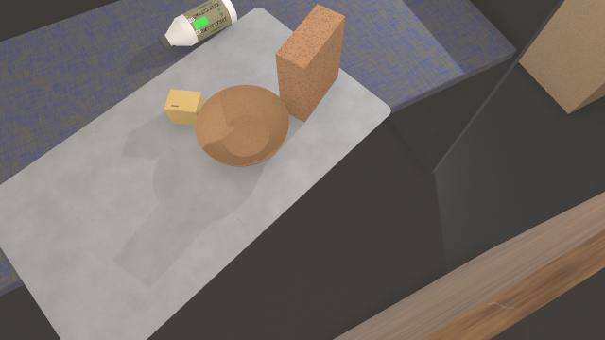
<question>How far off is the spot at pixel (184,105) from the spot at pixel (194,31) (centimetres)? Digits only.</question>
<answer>19</answer>
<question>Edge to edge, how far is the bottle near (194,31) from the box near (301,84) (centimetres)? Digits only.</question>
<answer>20</answer>
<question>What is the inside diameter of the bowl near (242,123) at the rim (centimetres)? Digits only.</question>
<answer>17</answer>
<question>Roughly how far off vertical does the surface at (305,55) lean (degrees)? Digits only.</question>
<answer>89</answer>
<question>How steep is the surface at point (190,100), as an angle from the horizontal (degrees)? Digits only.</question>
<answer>0</answer>
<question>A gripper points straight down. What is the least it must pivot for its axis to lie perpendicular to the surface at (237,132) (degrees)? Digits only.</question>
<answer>0</answer>
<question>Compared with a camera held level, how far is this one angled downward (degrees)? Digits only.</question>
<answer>66</answer>
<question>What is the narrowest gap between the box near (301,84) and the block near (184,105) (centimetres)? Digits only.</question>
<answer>15</answer>
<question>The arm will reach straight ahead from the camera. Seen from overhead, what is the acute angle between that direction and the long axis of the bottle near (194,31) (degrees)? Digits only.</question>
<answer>54</answer>
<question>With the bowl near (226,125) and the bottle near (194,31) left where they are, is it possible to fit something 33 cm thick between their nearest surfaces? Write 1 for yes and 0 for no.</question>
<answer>0</answer>
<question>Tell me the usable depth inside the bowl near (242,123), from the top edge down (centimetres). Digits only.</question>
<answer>5</answer>
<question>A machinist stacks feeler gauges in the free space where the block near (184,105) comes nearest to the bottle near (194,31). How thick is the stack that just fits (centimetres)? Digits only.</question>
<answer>12</answer>
